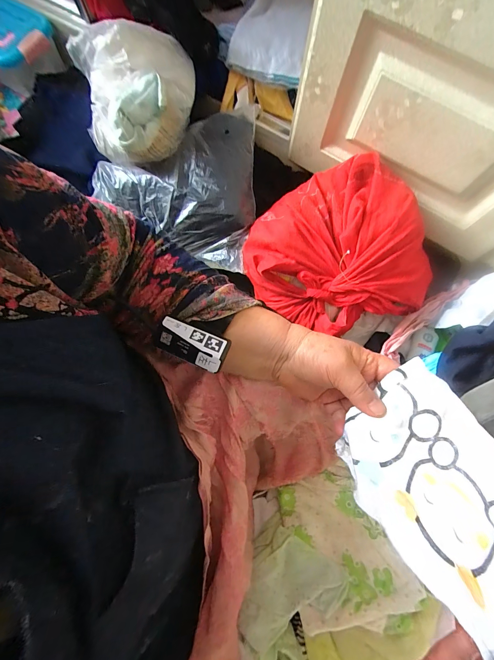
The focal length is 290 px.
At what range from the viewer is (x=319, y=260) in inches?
17.67

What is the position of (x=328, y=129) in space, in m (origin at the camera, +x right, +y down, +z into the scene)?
(0.128, -0.315, 0.461)

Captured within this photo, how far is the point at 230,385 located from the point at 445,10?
17.25 inches

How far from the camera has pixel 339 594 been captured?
336mm

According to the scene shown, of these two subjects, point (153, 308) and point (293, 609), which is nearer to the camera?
point (153, 308)

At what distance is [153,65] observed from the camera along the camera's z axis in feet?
1.337

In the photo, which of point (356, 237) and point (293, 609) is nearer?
point (293, 609)

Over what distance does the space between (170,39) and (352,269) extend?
17.83 inches

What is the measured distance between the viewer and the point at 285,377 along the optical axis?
30.9 cm

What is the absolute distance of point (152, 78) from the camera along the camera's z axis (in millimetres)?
399

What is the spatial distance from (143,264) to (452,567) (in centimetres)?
34.3

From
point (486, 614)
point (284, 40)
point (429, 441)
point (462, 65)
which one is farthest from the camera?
point (284, 40)

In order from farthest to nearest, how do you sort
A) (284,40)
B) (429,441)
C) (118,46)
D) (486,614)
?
(284,40), (118,46), (429,441), (486,614)

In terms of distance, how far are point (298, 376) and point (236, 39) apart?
57.2cm

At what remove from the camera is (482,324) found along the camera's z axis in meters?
0.450

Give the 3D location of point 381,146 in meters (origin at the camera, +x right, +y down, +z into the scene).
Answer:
(0.201, -0.275, 0.438)

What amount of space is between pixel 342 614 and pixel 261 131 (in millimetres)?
714

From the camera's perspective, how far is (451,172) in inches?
16.69

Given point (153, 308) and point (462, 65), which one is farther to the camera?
point (462, 65)

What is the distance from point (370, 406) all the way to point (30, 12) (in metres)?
0.906

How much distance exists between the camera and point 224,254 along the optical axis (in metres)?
0.488

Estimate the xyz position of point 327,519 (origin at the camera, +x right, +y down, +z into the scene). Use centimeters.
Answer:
(10.7, 25.3, 39.0)

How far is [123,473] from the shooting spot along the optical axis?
225 mm
